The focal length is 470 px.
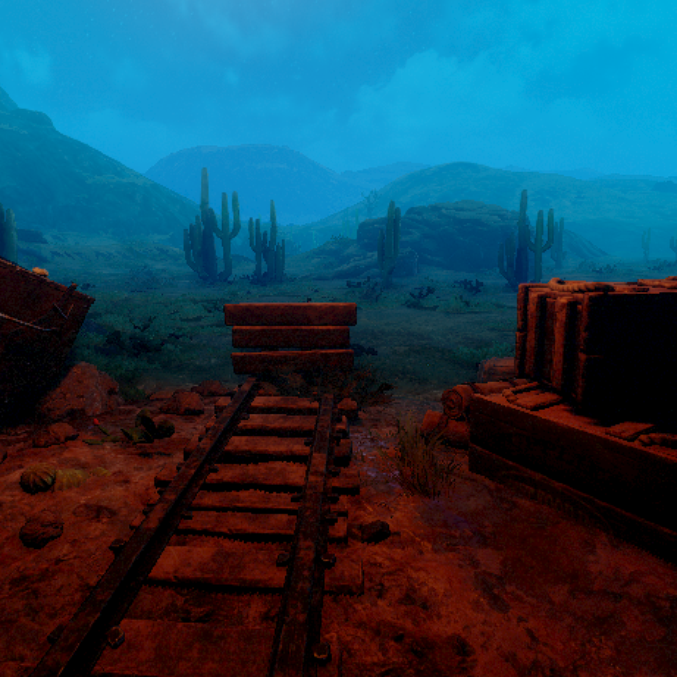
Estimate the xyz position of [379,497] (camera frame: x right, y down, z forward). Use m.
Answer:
(0.22, 0.86, 2.65)

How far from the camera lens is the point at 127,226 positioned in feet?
156

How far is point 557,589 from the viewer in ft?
6.42

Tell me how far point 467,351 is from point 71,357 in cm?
588

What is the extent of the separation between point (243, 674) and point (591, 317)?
2.08 meters

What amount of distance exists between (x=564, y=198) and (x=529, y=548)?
9084 centimetres

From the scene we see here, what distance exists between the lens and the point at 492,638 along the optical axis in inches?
68.7

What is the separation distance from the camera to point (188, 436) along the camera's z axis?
3542mm

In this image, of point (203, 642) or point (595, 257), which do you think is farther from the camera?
point (595, 257)

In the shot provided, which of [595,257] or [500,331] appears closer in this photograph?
[500,331]

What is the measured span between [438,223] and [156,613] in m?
32.4

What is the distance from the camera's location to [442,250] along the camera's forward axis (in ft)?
101

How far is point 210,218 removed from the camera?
2236cm

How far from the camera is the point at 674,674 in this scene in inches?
63.4

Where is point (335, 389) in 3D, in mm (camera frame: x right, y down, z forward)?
(-35, 404, 3838)

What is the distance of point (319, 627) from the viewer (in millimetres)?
1693

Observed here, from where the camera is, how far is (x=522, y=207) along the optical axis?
61.7ft

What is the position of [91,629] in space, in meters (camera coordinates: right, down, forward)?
(-0.83, 0.96, 1.57)

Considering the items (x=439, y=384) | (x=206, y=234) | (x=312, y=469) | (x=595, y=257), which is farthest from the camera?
(x=595, y=257)

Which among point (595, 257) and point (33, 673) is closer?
point (33, 673)

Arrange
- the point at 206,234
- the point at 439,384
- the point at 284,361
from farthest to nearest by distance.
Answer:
the point at 206,234
the point at 439,384
the point at 284,361

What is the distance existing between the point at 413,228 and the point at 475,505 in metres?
31.5

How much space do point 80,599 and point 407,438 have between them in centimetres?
196
